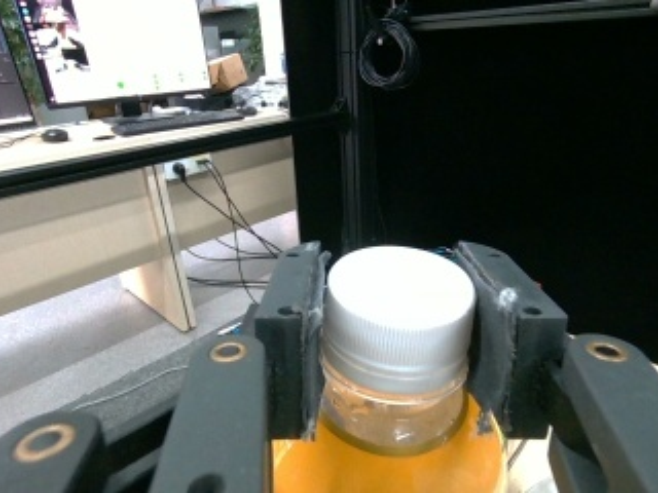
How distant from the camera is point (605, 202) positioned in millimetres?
1032

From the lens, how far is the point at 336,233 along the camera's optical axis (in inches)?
60.33

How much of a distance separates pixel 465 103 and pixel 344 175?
1.427ft

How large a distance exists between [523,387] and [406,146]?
1337 mm

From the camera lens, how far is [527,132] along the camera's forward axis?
1103 mm

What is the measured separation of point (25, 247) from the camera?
1.228 meters

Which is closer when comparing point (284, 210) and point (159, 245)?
point (159, 245)

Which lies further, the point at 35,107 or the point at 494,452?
the point at 35,107

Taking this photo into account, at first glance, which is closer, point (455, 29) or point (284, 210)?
point (455, 29)

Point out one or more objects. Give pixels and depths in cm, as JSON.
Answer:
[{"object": "orange juice bottle", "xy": [395, 309], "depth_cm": 7.2}]

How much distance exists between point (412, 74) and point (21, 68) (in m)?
1.208

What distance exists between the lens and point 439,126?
4.126 feet

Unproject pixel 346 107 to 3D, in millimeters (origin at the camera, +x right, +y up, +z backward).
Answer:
(54, 415, -1336)

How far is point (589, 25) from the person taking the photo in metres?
0.946

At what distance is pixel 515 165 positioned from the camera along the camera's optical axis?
45.30 inches

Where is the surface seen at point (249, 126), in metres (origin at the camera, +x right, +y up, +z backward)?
(-0.201, 0.308, -1.157)

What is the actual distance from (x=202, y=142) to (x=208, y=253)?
125.1cm

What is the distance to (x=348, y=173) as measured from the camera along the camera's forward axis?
1.420 meters
